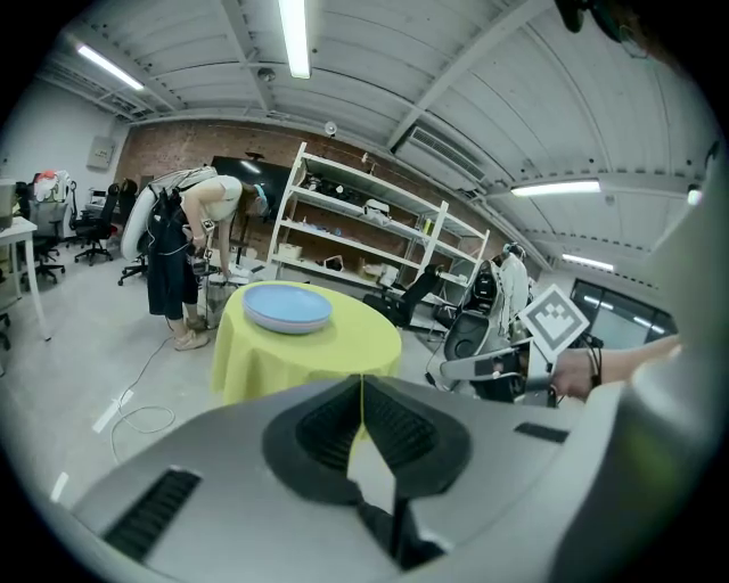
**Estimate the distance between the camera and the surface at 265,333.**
about 0.36 m

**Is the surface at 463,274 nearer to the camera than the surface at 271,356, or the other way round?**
the surface at 271,356

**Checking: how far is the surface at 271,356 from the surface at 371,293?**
about 2.65 m

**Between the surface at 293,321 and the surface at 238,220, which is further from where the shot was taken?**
the surface at 238,220

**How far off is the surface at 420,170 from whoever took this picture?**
about 2.42 m

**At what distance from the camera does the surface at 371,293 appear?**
about 2.94 m

